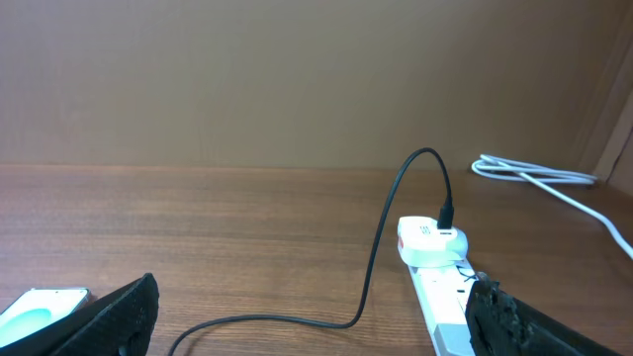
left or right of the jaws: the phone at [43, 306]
Left
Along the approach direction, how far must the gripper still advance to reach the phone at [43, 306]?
15.8 centimeters
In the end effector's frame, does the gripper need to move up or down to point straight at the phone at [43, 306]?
Down
